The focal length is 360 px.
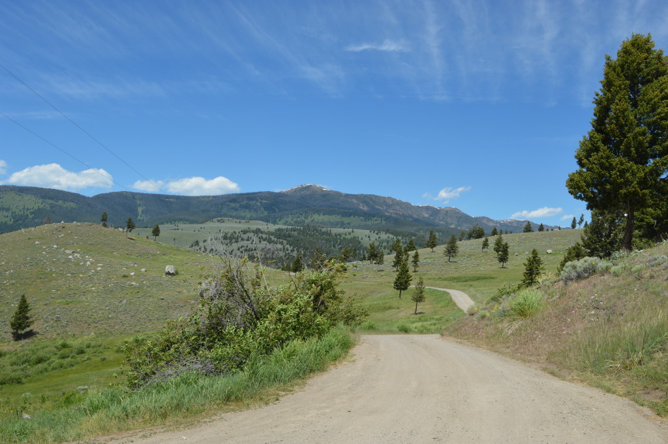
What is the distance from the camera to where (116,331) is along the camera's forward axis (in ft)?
164

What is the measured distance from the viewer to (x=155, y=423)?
6.26 m

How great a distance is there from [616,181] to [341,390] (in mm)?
17411

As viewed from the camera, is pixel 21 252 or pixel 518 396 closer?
pixel 518 396

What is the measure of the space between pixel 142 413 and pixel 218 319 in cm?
428

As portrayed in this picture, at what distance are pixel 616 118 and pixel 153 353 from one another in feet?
72.3

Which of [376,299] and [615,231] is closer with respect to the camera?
[615,231]

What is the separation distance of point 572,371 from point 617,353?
1139 millimetres

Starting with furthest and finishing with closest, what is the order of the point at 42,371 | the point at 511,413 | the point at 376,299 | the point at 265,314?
the point at 376,299 → the point at 42,371 → the point at 265,314 → the point at 511,413

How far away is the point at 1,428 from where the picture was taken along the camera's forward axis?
888 centimetres

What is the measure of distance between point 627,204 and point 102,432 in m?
22.6

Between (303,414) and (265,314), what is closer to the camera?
(303,414)

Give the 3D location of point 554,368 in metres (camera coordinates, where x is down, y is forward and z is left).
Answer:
(3.99, 9.88, -6.01)

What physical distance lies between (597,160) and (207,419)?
20.4 m

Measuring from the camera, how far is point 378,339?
53.3ft

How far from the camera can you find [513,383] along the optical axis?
802 centimetres

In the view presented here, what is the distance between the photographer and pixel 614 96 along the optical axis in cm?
1794

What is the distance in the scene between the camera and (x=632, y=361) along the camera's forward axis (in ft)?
26.8

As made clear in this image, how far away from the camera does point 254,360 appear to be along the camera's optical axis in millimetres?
9000

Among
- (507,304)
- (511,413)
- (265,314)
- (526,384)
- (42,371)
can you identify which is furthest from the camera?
(42,371)

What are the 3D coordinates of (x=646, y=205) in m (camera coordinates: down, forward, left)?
(-0.82, 17.56, -15.16)

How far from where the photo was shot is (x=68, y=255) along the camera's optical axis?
77.9m

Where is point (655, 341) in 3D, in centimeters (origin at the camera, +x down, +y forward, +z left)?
(266, 807, -717)
